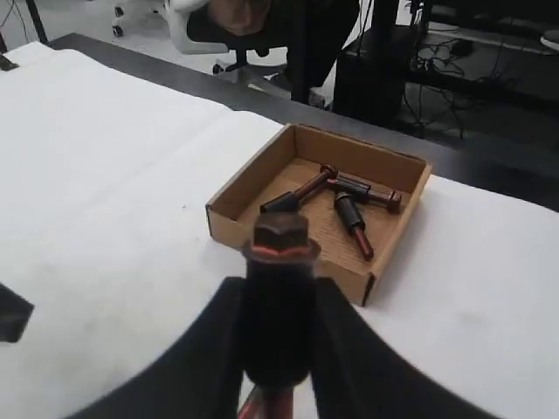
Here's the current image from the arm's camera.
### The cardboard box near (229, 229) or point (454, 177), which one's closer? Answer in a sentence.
In this photo, of point (454, 177) and the cardboard box near (229, 229), the one closer to the camera is the cardboard box near (229, 229).

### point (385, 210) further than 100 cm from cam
no

